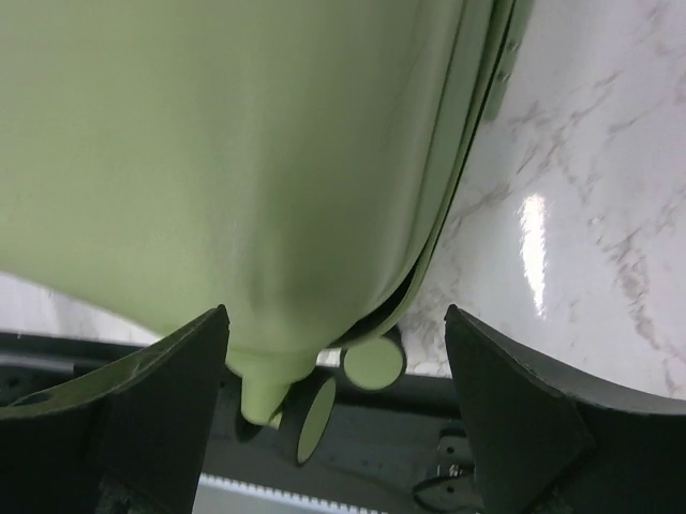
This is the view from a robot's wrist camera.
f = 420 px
Query: In which direction and by how much should the end effector translate sideways to align with the caster wheel at x=308, y=404, in cm?
Result: left: 1.5
